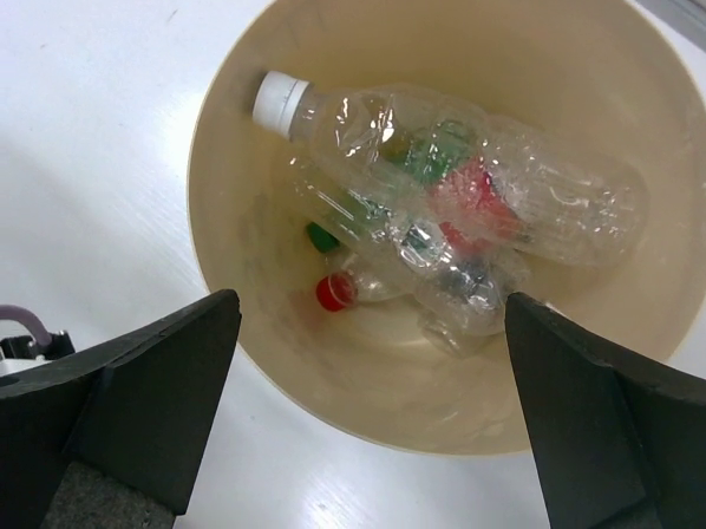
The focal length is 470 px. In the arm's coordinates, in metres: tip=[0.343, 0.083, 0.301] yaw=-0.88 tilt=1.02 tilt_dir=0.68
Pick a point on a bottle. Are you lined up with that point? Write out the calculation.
Bottle: at (515, 171)
Going straight down, the gripper lands at: (381, 309)
Offset right in the image ≈ 0.092 m
Offset up in the image ≈ 0.091 m
Image right, in the arm's axes = (cos(yaw), sin(yaw)) = (cos(-0.88), sin(-0.88)) = (0.637, -0.771)
Image up, in the arm's axes = (-sin(yaw), cos(yaw)) = (0.771, 0.637)
Move = offset right × image right + offset up × image up = 0.092 × (0.637, -0.771) + 0.091 × (0.771, 0.637) = (0.129, -0.013) m
New position = tip + move = (0.343, 0.083) + (0.129, -0.013) = (0.472, 0.070) m
Length of the move = √(0.129² + (-0.013)²) = 0.130 m
Lined up (within 0.02 m)? 0.130 ≥ 0.02, so no
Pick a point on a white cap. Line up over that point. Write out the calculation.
White cap: at (281, 91)
Going straight down, the gripper lands at: (381, 309)
Offset right in the image ≈ -0.048 m
Offset up in the image ≈ 0.104 m
Image right, in the arm's axes = (cos(yaw), sin(yaw)) = (cos(-0.88), sin(-0.88)) = (0.637, -0.771)
Image up, in the arm's axes = (-sin(yaw), cos(yaw)) = (0.771, 0.637)
Move = offset right × image right + offset up × image up = -0.048 × (0.637, -0.771) + 0.104 × (0.771, 0.637) = (0.050, 0.103) m
New position = tip + move = (0.343, 0.083) + (0.050, 0.103) = (0.393, 0.186) m
Length of the move = √(0.050² + 0.103²) = 0.114 m
Lined up before moving (within 0.02 m)? 0.114 ≥ 0.02, so no
